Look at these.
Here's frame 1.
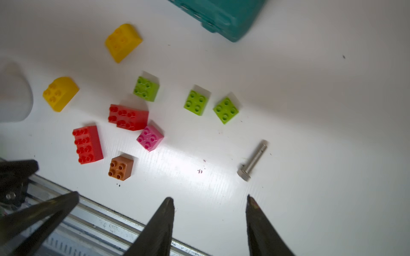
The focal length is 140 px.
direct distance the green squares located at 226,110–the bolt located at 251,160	0.096 m
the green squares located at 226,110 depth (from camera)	0.236 m
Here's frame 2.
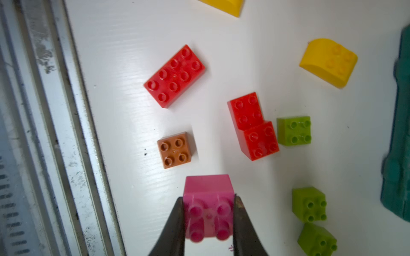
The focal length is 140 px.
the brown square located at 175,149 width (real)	0.033 m
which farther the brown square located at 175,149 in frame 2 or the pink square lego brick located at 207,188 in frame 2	the brown square
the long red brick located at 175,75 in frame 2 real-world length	0.063 m
